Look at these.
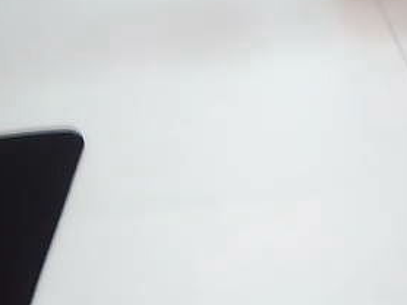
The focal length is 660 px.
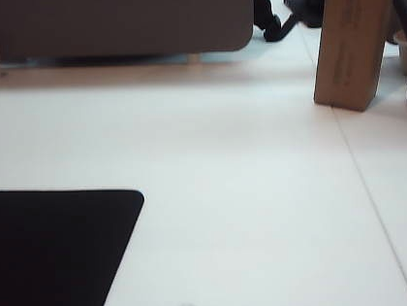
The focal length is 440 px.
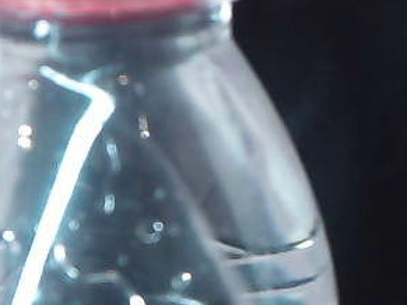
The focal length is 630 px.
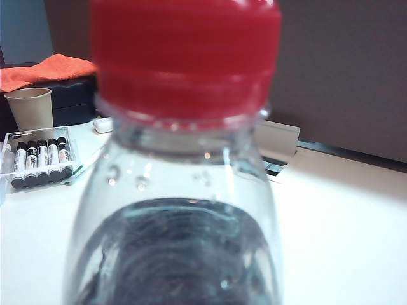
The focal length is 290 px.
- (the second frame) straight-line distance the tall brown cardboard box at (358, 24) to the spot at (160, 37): 0.335 m
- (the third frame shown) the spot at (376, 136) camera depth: 0.102 m
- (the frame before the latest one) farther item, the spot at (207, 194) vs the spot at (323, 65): The spot at (207, 194)
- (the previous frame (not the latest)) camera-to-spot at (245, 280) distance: 0.125 m
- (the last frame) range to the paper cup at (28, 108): 0.509 m
